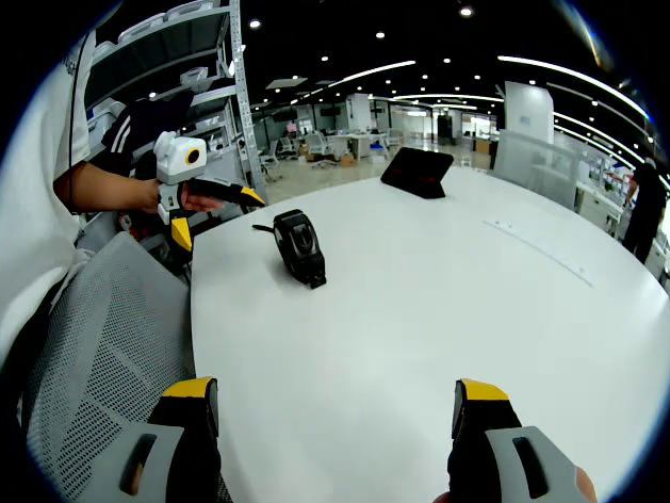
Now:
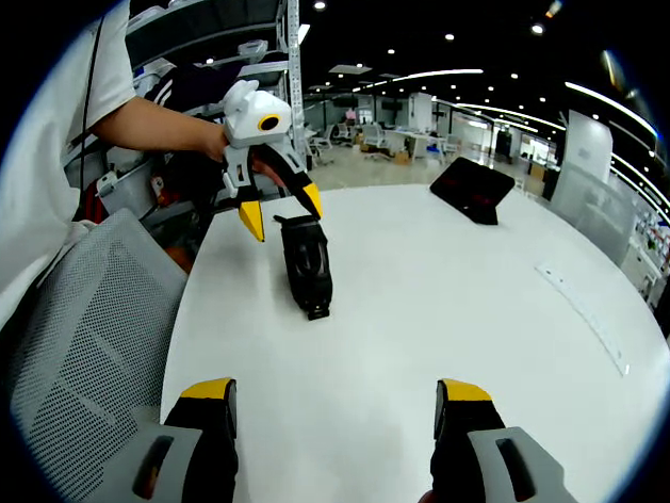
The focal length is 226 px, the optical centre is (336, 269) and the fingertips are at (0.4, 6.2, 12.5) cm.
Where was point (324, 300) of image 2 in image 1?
[320, 271]
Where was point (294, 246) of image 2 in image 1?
[289, 231]
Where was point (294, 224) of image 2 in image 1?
[284, 216]
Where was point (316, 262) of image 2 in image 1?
[309, 241]
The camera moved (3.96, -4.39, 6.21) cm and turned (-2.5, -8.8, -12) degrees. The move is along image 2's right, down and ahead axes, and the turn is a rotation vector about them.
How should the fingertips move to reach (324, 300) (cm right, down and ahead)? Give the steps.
In image 1: (320, 271)
Lens distortion: small
Without the rotation = (320, 271) rotated by (2.5, 8.8, 12) degrees = (356, 261)
Shift in y = 261 - 300 = -39 px
Pixels from centre = 261 - 269 = -8 px
Depth = (focal length * move down - pixels from centre * move ahead) / shift = (226 * (-4.39) - (-8) * 6.21) / (-39) = (-992.14 - (-49.68)) / (-39) = -942.46 / (-39) = 24.2 cm
Right of the camera = (x - centre x) * depth / focal length = (324 - 336) * 24.2 / 226 = -1.3 cm
Down from the camera = (y - centre y) * depth / focal length = (300 - 269) * 24.2 / 226 = 3.3 cm
Offset = (right, down, depth) - fingertips = (-1.3, 3.3, 24.2) - (0.4, 6.2, 12.5) = (-1.7, -2.9, 11.7) cm
Between the fingers? no
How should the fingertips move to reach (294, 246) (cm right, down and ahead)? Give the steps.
In image 1: (289, 231)
Lens distortion: small
Without the rotation = (289, 231) rotated by (2.5, 8.8, 12) degrees = (334, 216)
Shift in x = 334 - 294 = 40 px
Pixels from centre = 334 - 336 = -2 px
Depth = (focal length * move right - pixels from centre * move ahead) / shift = (226 * 3.96 - (-2) * 6.21) / 40 = (894.96 - (-12.42)) / 40 = 907.38 / 40 = 22.7 cm
Right of the camera = (x - centre x) * depth / focal length = (294 - 336) * 22.7 / 226 = -4.2 cm
Down from the camera = (y - centre y) * depth / focal length = (246 - 269) * 22.7 / 226 = -2.3 cm
Offset = (right, down, depth) - fingertips = (-4.2, -2.3, 22.7) - (0.4, 6.2, 12.5) = (-4.6, -8.5, 10.2) cm
Between the fingers? no
